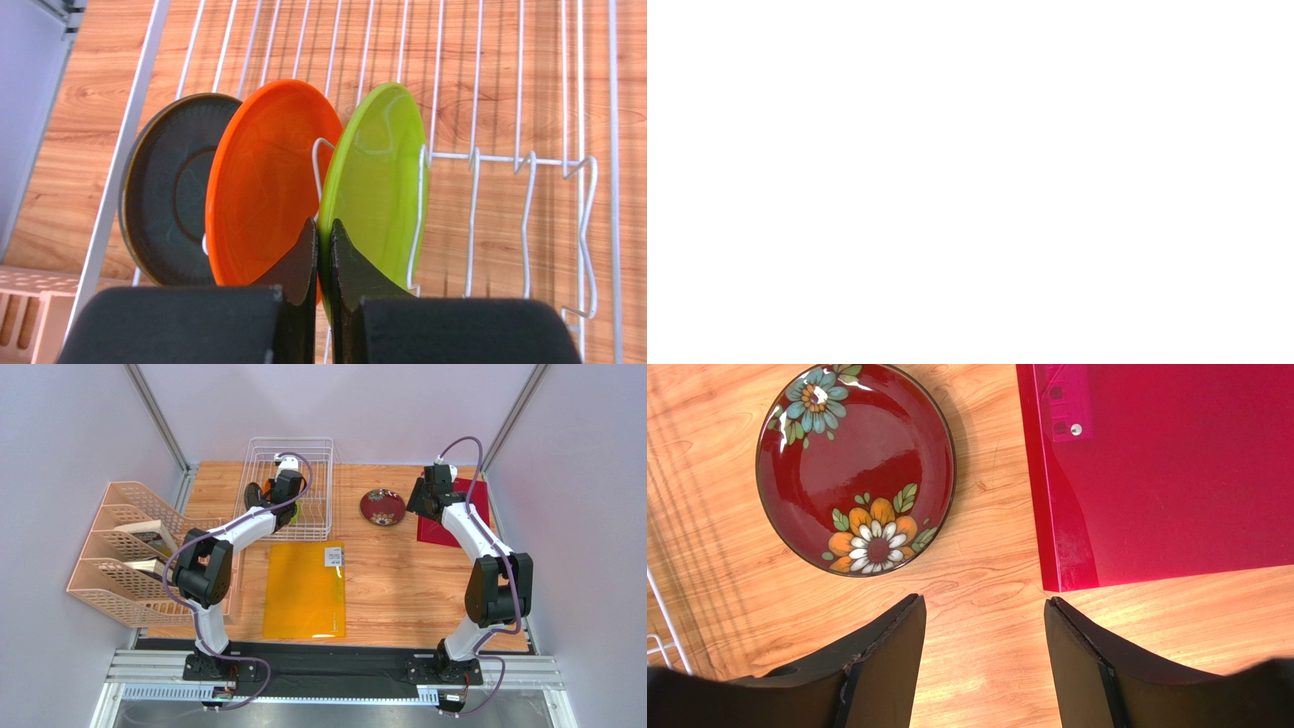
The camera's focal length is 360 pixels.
On which side, left or right, of the fingers is the rack at x=658, y=597? Answer in a sentence.
Aligning the TCP with the rack at x=658, y=597 requires a shift to the left.
please estimate depth for the rack at x=658, y=597
Answer in cm. Round it. Answer in a sentence.
The depth of the rack at x=658, y=597 is 29 cm.
